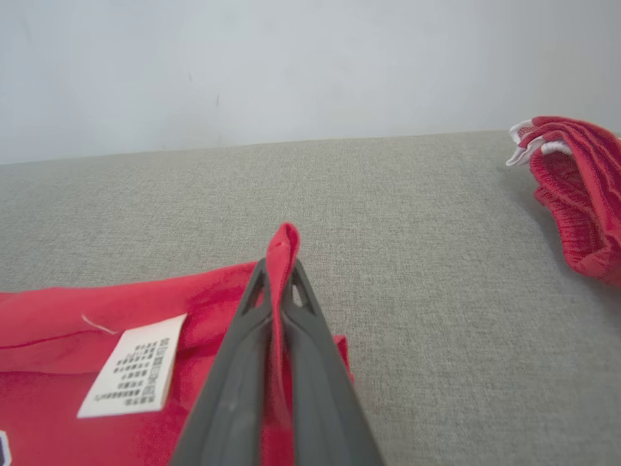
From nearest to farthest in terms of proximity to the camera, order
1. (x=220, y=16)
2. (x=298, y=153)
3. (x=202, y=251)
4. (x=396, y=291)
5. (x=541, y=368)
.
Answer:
(x=541, y=368) → (x=396, y=291) → (x=202, y=251) → (x=298, y=153) → (x=220, y=16)

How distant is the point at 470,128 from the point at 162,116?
48.3 centimetres

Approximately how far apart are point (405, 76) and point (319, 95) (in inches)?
4.73

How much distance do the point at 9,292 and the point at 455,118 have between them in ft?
1.815

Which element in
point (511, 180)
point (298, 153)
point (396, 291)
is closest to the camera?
point (396, 291)

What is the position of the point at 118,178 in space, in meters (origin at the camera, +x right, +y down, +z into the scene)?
(-0.197, -0.056, 0.314)

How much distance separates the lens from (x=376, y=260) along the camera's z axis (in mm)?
196

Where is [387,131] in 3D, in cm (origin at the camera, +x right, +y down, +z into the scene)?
(11.7, -15.6, 51.1)

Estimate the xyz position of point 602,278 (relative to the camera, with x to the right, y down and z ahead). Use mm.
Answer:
(150, 24, 167)

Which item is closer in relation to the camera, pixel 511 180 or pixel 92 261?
pixel 92 261

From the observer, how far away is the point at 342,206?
0.791ft

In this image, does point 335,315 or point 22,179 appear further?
point 22,179

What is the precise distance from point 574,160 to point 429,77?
31.8 centimetres

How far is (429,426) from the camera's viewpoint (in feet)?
0.414

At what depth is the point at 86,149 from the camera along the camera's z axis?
0.558 metres

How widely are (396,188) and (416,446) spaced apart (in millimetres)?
181

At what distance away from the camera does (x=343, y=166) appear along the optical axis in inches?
11.60

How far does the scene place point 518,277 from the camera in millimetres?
181

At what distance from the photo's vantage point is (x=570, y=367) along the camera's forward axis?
142 millimetres

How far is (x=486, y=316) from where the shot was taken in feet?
0.537

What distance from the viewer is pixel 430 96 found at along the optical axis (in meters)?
0.476

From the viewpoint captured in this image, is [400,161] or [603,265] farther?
[400,161]

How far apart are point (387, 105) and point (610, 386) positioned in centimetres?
43.4
